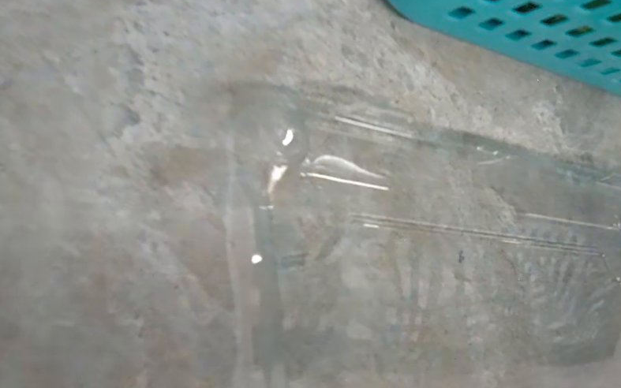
Question: Please tell me the depth of the open clamshell lid at column 435, row 292 as seen from the camera. (in centimetres) No need to be exact.
Answer: Roughly 14 cm from the viewpoint.

Question: In three-dimensional space, how far apart are point column 118, row 372 and the open clamshell lid at column 435, row 292? (in centimetres) No need to be exact.
Answer: They're about 8 cm apart.

Question: From this vantage point, how far off is point column 390, row 27? (in centimetres) No need to be exact.
Answer: Looks like 16 cm.

Question: Length of the straight line joining point column 309, row 323 and point column 327, row 242? (in centimetres) No need to be exact.
Answer: Around 2 cm, point to point.

Question: Estimate how far from the lens point column 118, row 372 is. (in centimetres) No need to be exact.
Answer: 11 cm, roughly.

Question: Which sits closer to the camera, point column 99, row 221 or point column 333, row 102, in this frame?
Answer: It looks like point column 99, row 221 is nearer.

